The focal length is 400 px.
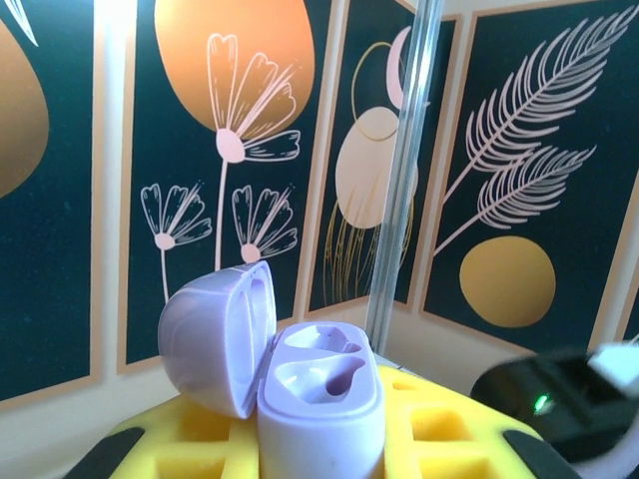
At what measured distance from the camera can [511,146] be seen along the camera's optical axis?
2.412 ft

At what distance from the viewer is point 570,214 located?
680 millimetres

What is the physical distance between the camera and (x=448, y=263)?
83.5 centimetres

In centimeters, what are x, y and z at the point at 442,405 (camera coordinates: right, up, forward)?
(2.2, -2.9, 7.0)

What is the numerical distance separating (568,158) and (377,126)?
1.140ft

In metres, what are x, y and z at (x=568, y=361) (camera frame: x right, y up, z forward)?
(0.137, -0.066, 0.214)

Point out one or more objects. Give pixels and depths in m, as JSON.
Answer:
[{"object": "metal corner post", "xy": [399, 199], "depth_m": 0.878}, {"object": "green light", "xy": [541, 403], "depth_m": 0.188}, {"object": "hinged lid", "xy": [215, 339], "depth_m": 0.061}]

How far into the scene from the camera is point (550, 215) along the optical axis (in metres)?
0.701

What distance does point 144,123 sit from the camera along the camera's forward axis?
46.3 centimetres

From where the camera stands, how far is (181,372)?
0.063 metres

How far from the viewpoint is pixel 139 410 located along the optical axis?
54.4cm

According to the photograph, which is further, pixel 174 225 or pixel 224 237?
pixel 224 237

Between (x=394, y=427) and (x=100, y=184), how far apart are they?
46.9 centimetres

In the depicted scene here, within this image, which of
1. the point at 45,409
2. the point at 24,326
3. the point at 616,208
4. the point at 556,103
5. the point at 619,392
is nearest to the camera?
the point at 619,392

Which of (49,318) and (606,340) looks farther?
(606,340)

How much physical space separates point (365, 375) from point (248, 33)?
568 mm

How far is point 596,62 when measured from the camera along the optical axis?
0.638 meters

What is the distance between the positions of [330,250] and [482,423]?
2.350ft
